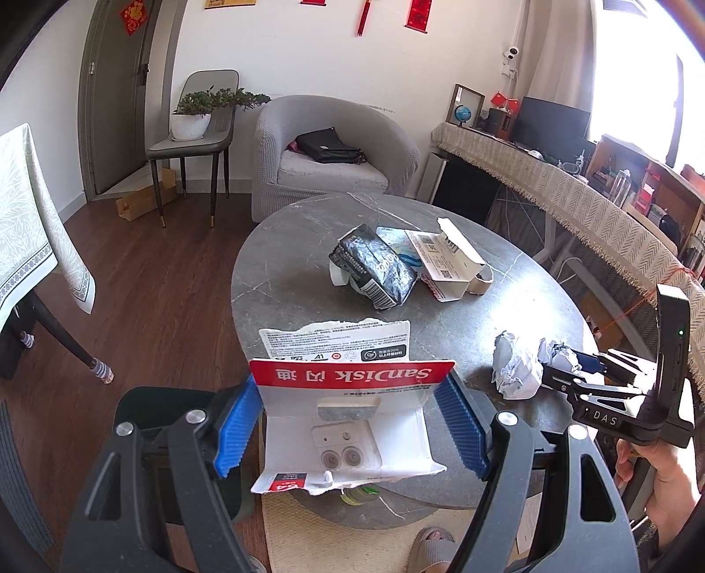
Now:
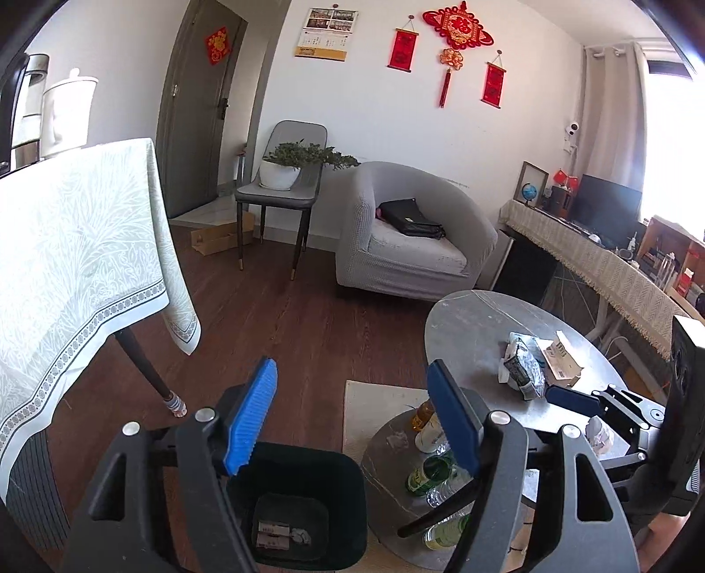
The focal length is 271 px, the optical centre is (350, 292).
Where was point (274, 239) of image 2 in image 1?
[197, 191]
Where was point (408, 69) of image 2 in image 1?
[323, 3]
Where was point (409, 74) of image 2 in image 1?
[324, 8]
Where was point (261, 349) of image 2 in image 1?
[179, 301]
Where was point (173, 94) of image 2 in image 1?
[90, 72]
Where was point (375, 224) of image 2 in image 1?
[286, 156]
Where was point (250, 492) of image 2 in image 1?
hidden
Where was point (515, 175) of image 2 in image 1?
[446, 98]
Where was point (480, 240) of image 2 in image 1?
[400, 159]
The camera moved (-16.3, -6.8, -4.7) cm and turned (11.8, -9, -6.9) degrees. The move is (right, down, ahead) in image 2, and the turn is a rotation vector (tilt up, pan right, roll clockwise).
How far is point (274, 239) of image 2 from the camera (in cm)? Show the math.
Match in image 1: (197, 191)
Lens distortion: too large to triangulate
Depth by eye: about 180.8 cm
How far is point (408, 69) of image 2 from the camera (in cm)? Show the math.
Match in image 1: (323, 3)
Lens distortion: too large to triangulate
Depth by eye: about 121.0 cm
